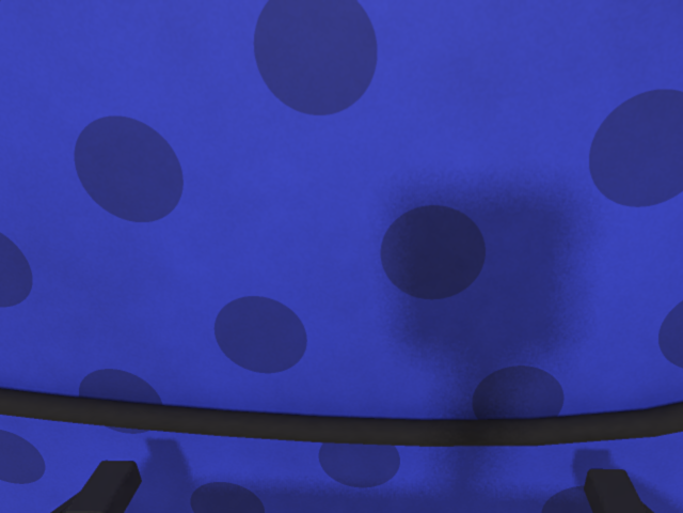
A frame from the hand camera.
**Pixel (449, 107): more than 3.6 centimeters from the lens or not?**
yes

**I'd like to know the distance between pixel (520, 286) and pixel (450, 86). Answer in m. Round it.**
0.05 meters

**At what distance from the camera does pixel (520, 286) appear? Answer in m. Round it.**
0.10 meters

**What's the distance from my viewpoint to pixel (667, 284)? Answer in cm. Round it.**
10 centimeters

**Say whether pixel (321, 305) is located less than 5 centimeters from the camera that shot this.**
no

